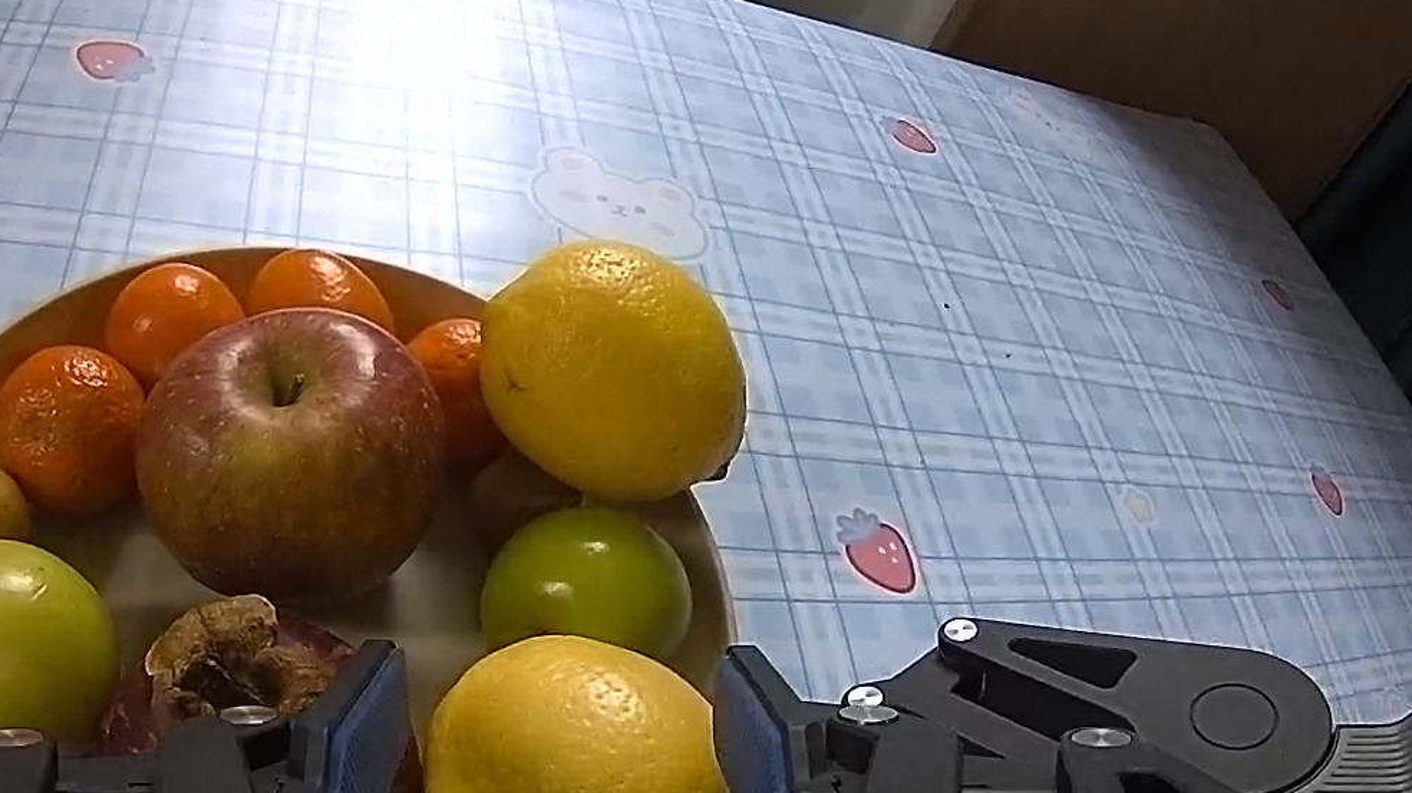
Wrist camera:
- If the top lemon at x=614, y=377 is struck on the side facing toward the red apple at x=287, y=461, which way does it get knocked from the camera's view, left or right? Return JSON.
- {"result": "right"}
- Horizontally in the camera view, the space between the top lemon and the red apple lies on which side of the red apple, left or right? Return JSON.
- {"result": "right"}
